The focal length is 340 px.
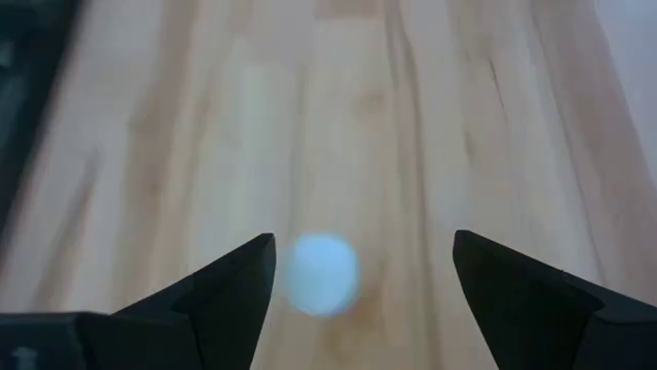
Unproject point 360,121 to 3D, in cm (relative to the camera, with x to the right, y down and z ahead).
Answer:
(1.9, -3.7, 19.8)

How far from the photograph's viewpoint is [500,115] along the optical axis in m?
0.188

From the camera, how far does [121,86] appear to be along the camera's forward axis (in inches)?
9.13

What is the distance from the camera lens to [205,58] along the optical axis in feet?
0.760

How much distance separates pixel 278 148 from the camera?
19.9cm

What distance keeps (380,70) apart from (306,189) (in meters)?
0.089

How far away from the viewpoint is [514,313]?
75 mm

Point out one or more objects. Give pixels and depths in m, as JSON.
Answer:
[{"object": "white-capped medicine bottle", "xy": [320, 273], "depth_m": 0.110}]

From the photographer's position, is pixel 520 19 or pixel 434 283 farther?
pixel 520 19

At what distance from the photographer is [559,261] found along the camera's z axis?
156 millimetres

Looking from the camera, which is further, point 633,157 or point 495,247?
point 633,157

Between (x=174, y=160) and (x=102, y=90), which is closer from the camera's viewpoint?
(x=174, y=160)

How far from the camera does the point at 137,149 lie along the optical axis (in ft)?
0.694

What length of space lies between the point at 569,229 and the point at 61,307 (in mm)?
268

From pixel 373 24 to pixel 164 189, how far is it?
17.0cm

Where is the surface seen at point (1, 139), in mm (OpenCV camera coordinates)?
(-206, -29, 212)

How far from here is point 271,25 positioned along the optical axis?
235 millimetres

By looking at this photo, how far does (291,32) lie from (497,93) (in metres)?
0.139
